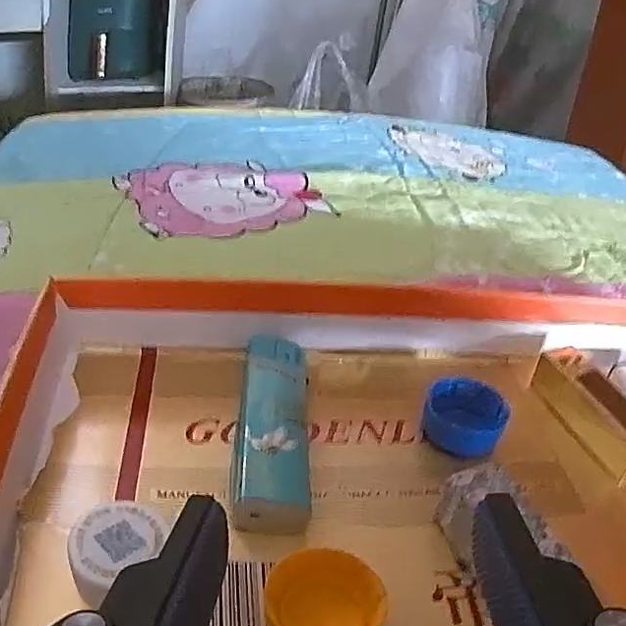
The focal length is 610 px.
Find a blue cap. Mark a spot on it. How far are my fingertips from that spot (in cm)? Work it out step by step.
Where the fingertips would meet: pixel (354, 510), depth ≈ 13.1 cm
Blue cap: pixel (467, 412), depth ≈ 21.3 cm
Ahead = object depth - fingertip depth = 21.3 - 13.1 = 8.2 cm
Right of the fingertips ≈ 4.0 cm
Down from the fingertips ≈ -1.3 cm
Straight-line distance = √(ahead² + right² + down²) = √(8.2² + 4.0² + (-1.3)²) = 9.2 cm
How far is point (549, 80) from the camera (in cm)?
135.0
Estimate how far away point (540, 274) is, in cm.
32.2
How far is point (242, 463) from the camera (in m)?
0.172
